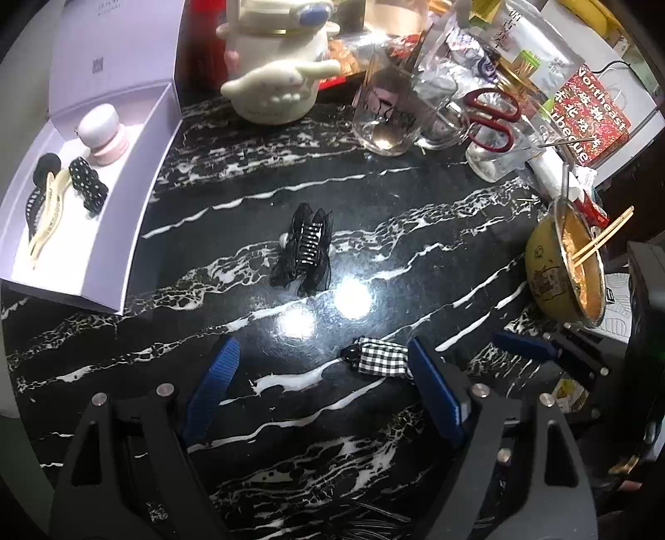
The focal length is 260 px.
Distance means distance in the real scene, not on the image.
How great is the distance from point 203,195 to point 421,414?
0.900ft

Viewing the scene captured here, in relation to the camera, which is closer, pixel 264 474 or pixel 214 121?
pixel 264 474

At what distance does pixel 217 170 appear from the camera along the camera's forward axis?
220mm

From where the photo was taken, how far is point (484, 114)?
211 mm

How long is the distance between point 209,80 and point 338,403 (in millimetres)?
383

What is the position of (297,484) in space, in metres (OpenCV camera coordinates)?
(-0.021, 0.172, 0.145)

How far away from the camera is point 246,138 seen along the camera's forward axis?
23.8cm

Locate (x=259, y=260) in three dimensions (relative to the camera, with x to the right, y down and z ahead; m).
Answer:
(-0.052, -0.004, 0.199)

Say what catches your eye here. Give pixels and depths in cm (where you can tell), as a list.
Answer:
- black-and-white checked hair clip [380, 362]: 17.2 cm
- open lilac box [129, 216]: 16.6 cm
- glass mug [389, 112]
- small pink jar [102, 133]
- black lace hair clip [306, 249]
- white character kettle [279, 71]: 16.0 cm

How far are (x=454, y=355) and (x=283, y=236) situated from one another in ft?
0.616

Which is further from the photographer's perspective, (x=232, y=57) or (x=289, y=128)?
(x=289, y=128)

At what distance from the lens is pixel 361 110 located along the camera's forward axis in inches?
8.97

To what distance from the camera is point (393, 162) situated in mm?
265

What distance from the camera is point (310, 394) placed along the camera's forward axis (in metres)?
0.173

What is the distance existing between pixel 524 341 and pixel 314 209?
0.209 metres

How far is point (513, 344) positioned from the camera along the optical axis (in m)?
0.151

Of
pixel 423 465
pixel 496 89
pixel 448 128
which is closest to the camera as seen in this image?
pixel 423 465

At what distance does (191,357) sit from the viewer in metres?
0.164
